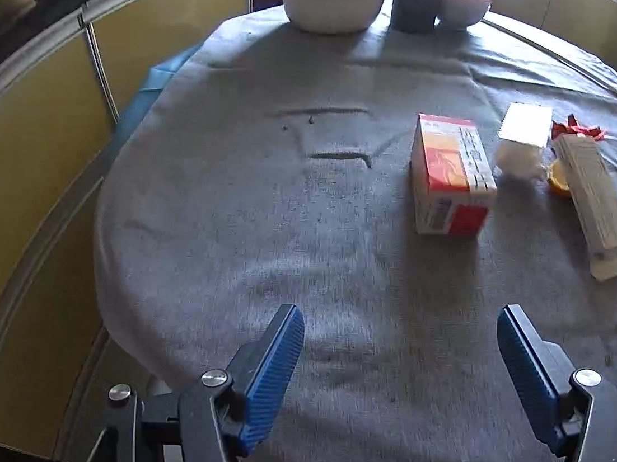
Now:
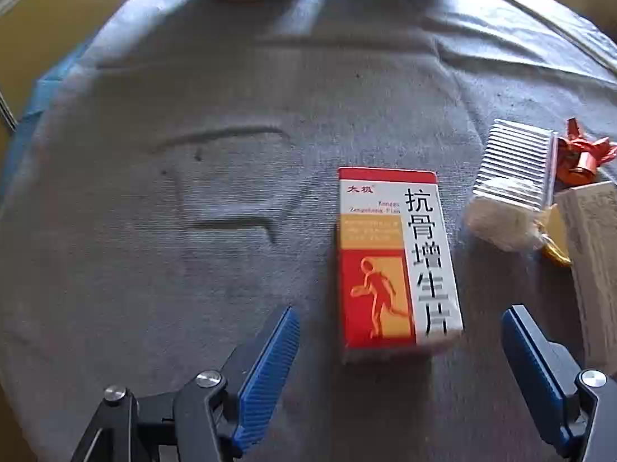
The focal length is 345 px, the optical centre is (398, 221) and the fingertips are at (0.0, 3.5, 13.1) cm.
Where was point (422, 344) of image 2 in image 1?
[473, 195]
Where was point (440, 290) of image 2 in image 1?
[482, 171]
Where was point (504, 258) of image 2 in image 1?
[523, 189]
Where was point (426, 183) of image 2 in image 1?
[469, 126]
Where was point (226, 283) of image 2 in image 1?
[336, 187]
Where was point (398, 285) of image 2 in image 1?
[457, 165]
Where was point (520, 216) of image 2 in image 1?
[531, 156]
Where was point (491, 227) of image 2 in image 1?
[513, 163]
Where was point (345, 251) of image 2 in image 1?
[425, 147]
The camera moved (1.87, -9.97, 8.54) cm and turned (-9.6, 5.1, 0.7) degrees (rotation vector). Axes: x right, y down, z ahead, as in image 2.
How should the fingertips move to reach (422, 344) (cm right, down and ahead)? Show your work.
Same point in image 1: (473, 195)
Lens distortion: small
With the camera's turn undone = (473, 195) rotated by (9.6, -5.1, -0.7) degrees = (442, 136)
Disparity in y = 136 - 344 = -208 px
Pixels from centre = 136 - 221 = -85 px
Depth = (focal length · move down - pixels from centre · move ahead) / disparity = (345 · (-9.97) - (-85) · 8.54) / (-208) = (-3439.65 - (-725.9)) / (-208) = -2713.75 / (-208) = 13.0 cm
Right of the camera ≈ 1.0 cm
Down from the camera ≈ 4.9 cm
From the fingertips = (right, down, depth) - fingertips = (1.0, 4.9, 13.0) - (0.0, 3.5, 13.1) = (1.0, 1.4, -0.1) cm
Between the fingers? maybe
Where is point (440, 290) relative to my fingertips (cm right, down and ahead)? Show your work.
Same point in image 1: (482, 171)
Lens distortion: small
With the camera's turn undone = (482, 171) rotated by (9.6, -5.1, -0.7) degrees = (452, 110)
Disparity in y = 110 - 290 = -180 px
Pixels from centre = 110 - 221 = -111 px
Depth = (focal length · move down - pixels from centre · move ahead) / disparity = (345 · (-9.97) - (-111) · 8.54) / (-180) = (-3439.65 - (-947.94)) / (-180) = -2491.71 / (-180) = 13.8 cm
Right of the camera = (x - centre x) · depth / focal length = (440 - 398) · 13.8 / 345 = 1.7 cm
Down from the camera = (y - centre y) · depth / focal length = (290 - 221) · 13.8 / 345 = 2.8 cm
From the fingertips = (right, down, depth) - fingertips = (1.7, 2.8, 13.8) - (0.0, 3.5, 13.1) = (1.7, -0.7, 0.7) cm
Between the fingers? maybe
